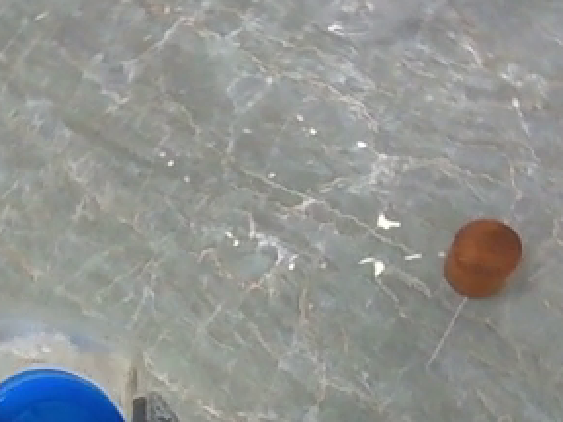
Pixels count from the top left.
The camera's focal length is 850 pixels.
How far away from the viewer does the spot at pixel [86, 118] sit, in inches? 19.2
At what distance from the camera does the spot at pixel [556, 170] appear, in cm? 46.6
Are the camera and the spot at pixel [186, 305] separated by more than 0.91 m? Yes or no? no
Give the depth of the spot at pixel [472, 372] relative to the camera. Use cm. 42.3
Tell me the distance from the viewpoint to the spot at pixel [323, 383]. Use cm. 42.2
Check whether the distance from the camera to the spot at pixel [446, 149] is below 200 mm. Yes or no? no
